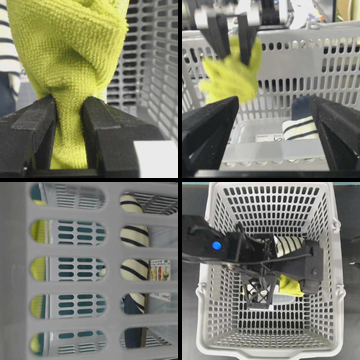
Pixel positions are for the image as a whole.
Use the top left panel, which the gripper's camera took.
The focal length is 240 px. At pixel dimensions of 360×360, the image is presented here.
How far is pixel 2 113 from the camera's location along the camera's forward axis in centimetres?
29.8

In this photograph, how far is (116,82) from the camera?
1.341ft

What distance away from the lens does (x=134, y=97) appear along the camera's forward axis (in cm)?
41.2

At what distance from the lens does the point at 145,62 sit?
386mm

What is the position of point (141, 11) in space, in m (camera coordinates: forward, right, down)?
(0.367, 0.081, -0.120)

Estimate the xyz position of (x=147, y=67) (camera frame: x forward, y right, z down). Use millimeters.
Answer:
(383, 94, -33)

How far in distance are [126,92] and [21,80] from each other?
18.4 centimetres

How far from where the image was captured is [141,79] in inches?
15.87

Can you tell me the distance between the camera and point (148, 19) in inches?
14.39

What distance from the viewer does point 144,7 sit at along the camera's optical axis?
1.212 feet

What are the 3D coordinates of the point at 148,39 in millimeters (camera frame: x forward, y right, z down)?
(373, 92, -78)

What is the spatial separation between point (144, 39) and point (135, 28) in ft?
0.072

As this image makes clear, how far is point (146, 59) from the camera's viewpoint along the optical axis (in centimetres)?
38.2

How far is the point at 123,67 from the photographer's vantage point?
39.4cm
